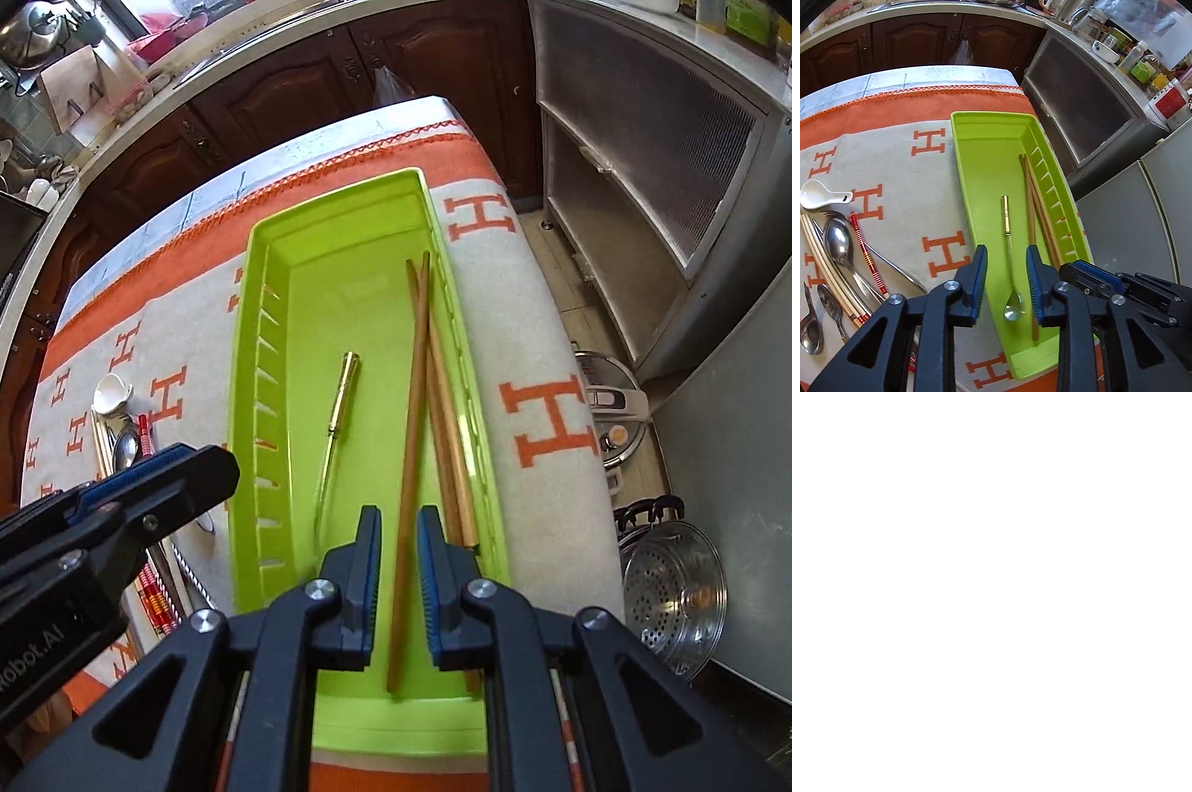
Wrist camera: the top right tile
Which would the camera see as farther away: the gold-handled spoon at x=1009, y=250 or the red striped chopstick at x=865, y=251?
The gold-handled spoon.
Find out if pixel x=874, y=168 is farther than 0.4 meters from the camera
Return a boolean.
False
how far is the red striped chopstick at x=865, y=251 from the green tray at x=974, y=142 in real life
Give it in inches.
7.7 inches.
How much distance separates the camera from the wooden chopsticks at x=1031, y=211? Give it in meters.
0.227 meters.
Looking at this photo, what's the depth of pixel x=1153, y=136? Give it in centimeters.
37.8 centimeters.
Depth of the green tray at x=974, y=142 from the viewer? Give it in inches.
9.9 inches.
